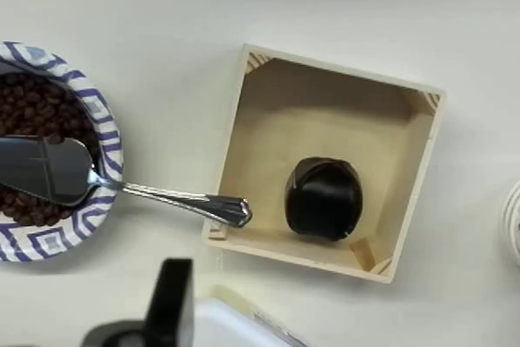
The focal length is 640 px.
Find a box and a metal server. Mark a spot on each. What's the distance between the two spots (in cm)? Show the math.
Box: pixel (416, 185), depth ≈ 41.4 cm
Metal server: pixel (28, 165), depth ≈ 44.9 cm
Offset across the image ≈ 26.3 cm
Depth offset = 44.9 - 41.4 = 3.5 cm
Total distance = √(offset across the image² + depth offset²) = √(26.3² + 3.5²) = 26.5 cm
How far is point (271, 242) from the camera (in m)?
0.45
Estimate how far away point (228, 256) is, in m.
0.49
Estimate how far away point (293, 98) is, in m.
0.46
